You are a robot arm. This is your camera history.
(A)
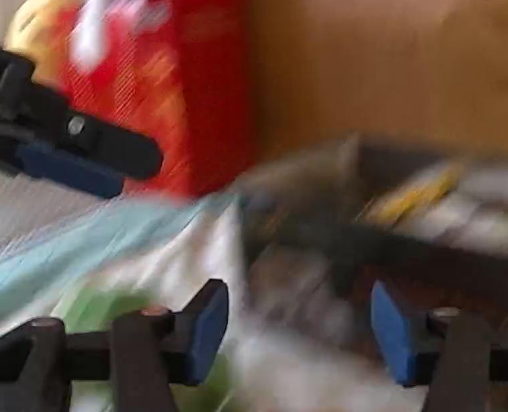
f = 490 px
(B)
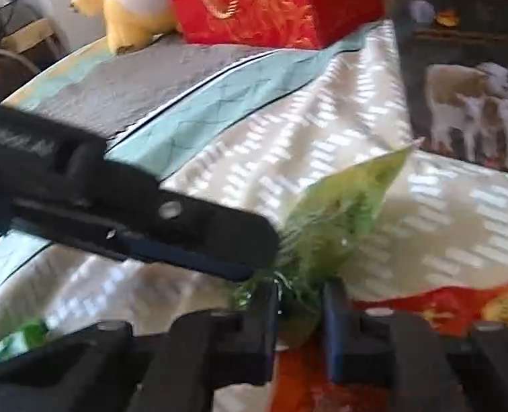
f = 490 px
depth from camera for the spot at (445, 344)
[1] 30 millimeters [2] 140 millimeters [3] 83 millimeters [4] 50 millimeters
[3]
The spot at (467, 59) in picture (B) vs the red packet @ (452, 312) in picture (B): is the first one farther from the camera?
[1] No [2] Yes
[2]
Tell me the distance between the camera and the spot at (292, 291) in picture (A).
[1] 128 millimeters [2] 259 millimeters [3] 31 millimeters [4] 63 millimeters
[2]
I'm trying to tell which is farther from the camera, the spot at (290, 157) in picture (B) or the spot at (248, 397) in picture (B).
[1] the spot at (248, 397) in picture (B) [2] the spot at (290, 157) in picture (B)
[2]
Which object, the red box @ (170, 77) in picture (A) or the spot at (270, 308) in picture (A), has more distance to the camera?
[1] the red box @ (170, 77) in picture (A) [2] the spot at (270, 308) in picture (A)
[1]
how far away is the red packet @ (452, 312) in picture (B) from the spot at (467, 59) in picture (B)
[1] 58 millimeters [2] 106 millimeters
[2]
